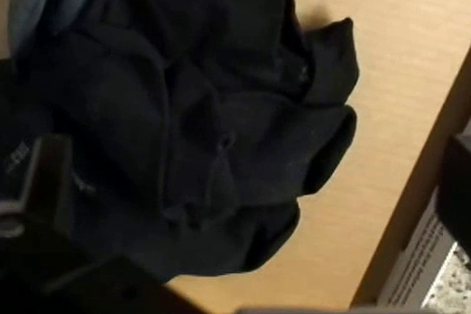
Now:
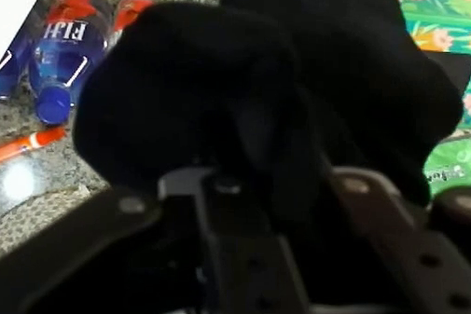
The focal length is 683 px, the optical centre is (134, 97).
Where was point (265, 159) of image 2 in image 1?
moved
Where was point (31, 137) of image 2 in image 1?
out of view
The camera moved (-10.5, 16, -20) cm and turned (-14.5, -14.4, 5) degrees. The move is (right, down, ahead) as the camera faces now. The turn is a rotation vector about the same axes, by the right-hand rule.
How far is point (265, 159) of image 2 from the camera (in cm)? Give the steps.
Match in image 1: it moved, so can't triangulate
Depth by eye: about 13.4 cm
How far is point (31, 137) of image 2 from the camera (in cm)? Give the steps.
Match in image 1: out of view, so can't triangulate
Depth by eye: about 69.8 cm
